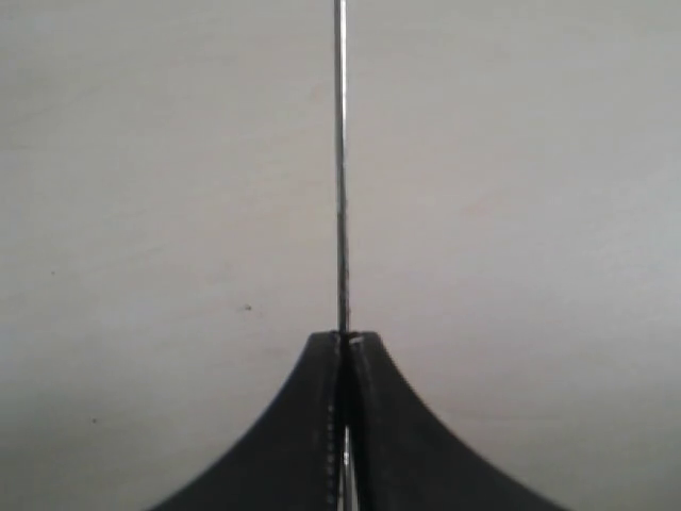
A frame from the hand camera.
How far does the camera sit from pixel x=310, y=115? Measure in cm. Roughly 19.5 cm from the viewpoint.
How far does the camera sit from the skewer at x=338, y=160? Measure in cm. Roughly 19.2 cm from the viewpoint.
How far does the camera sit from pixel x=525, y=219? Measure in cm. Roughly 19.2 cm from the viewpoint.
